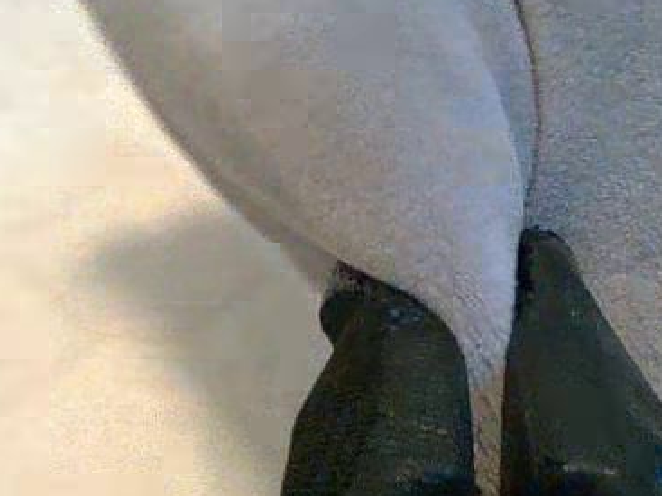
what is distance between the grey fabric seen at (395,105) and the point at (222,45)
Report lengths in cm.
2.2 cm
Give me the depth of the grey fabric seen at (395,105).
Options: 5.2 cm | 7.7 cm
7.7 cm
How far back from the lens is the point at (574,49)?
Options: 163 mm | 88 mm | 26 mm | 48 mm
88 mm
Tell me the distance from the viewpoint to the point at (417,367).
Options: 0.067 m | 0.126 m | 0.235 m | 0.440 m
0.067 m
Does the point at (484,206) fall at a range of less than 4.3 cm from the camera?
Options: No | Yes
No
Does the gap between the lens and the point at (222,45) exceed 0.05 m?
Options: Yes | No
Yes
